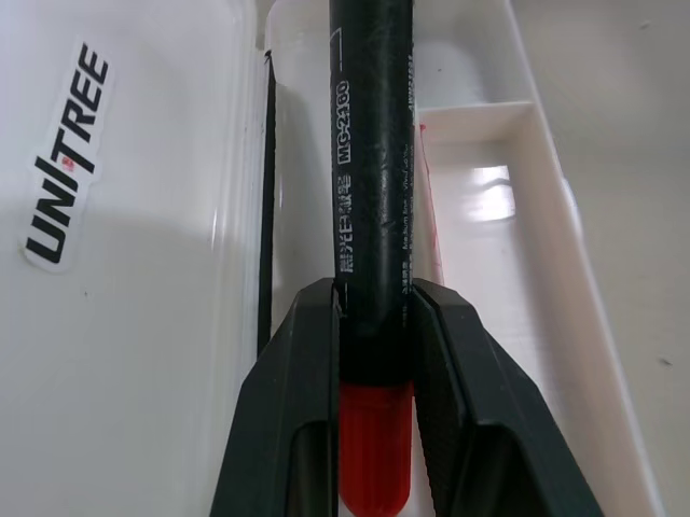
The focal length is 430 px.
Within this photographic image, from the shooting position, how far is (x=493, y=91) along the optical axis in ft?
0.495

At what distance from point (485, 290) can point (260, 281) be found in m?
0.067

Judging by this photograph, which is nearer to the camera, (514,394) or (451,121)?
(514,394)

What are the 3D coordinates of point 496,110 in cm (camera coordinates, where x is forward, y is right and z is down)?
(14.0, 5.0, -5.0)

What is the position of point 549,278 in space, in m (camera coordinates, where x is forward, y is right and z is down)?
(0.124, 0.060, 0.005)

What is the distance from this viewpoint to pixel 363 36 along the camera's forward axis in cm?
8.4

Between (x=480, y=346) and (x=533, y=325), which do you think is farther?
(x=533, y=325)

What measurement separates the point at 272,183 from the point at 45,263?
0.074 m

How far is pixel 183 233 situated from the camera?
0.116m

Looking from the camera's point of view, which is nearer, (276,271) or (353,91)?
(353,91)

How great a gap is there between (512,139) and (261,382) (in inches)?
4.72

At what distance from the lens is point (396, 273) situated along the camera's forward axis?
0.088 meters

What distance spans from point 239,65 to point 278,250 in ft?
0.243

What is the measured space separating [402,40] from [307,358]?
0.066 metres

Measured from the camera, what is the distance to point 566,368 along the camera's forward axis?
0.371 ft

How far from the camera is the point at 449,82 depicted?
15.5 centimetres

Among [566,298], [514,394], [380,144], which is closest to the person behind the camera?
[514,394]

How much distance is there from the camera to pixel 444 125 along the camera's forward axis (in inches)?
5.61

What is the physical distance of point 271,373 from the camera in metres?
0.066

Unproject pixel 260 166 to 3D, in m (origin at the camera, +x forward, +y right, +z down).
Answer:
(0.145, -0.029, -0.032)

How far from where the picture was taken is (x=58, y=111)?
91 millimetres

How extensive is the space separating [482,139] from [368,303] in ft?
0.286

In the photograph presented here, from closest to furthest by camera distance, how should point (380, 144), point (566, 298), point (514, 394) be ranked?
point (514, 394)
point (380, 144)
point (566, 298)
